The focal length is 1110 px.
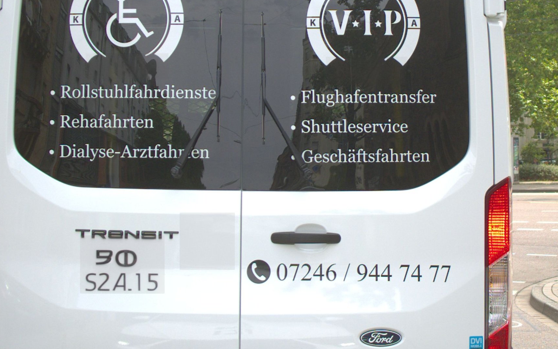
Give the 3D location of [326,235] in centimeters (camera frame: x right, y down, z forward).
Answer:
(16, 20, 378)

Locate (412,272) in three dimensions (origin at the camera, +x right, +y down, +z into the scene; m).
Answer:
(0.45, 0.33, 3.77)

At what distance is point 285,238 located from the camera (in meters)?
3.74

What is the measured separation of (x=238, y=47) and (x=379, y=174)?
0.65 meters

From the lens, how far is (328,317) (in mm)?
3749

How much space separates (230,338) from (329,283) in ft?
1.24

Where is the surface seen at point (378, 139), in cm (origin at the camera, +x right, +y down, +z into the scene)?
(34, -12, 387)

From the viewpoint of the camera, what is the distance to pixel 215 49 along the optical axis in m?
3.77

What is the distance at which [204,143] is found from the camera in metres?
3.81

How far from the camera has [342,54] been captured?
3830 mm

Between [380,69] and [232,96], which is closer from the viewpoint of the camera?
[232,96]

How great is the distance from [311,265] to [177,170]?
0.55 metres

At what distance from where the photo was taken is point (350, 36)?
3799 mm

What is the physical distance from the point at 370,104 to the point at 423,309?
28.6 inches

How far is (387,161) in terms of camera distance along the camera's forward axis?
3.83 m

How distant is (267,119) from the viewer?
3672mm

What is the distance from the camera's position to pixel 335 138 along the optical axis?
12.4ft

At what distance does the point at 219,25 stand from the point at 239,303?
3.11 ft

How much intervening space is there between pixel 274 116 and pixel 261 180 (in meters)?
0.22
